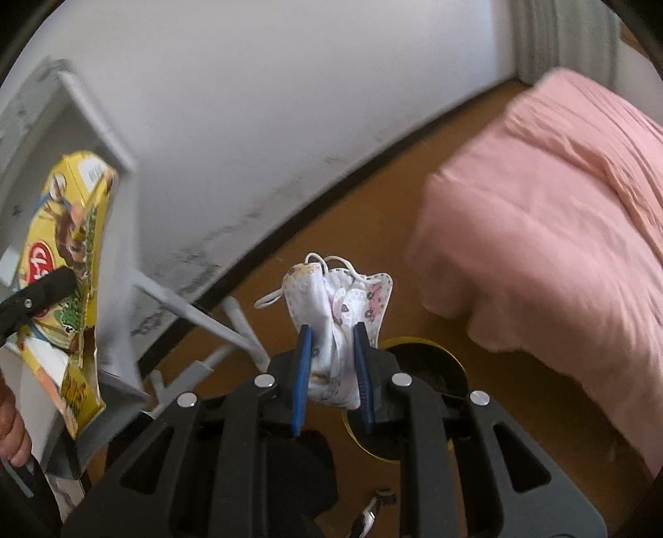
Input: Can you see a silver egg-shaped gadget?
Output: No.
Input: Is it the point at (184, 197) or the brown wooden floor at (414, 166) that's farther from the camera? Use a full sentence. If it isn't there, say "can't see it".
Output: Between the point at (184, 197) and the brown wooden floor at (414, 166), the one lying at greater depth is the brown wooden floor at (414, 166).
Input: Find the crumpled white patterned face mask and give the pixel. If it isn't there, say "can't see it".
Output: (339, 307)
